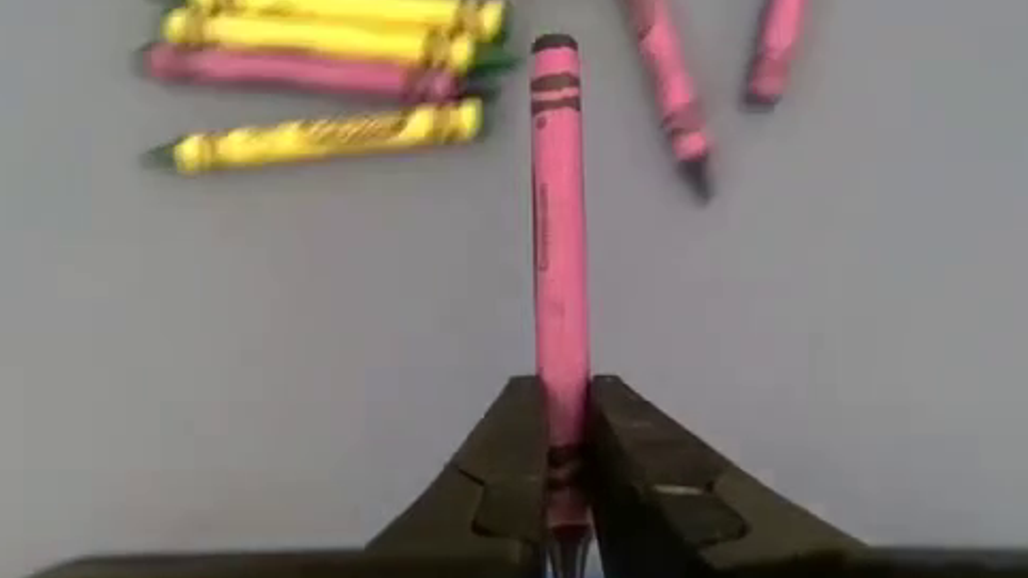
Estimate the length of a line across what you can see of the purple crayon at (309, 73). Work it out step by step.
Real span ≈ 8.8 cm
Edge pixels: (141, 59), (487, 89)
Apparent span = √((487 - 141)² + (89 - 59)²) = 347 px
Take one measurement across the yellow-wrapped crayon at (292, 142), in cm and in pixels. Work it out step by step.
Real span ≈ 8.7 cm
Edge pixels: (159, 160), (483, 118)
Apparent span = √((483 - 159)² + (160 - 118)²) = 327 px
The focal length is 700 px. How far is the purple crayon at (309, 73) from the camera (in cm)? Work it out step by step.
Depth = focal length · real span / apparent span = 700 · 8.8 / 347 = 17.8 cm
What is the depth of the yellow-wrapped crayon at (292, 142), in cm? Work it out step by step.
Depth = focal length · real span / apparent span = 700 · 8.7 / 327 = 18.6 cm
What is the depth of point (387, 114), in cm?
18.0
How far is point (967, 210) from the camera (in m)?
0.180
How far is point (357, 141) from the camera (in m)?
0.177
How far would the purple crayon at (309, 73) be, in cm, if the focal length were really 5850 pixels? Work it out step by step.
Depth = focal length · real span / apparent span = 5850 · 8.8 / 347 = 148.4 cm
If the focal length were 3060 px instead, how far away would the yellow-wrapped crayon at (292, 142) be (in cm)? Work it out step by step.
Depth = focal length · real span / apparent span = 3060 · 8.7 / 327 = 81.4 cm
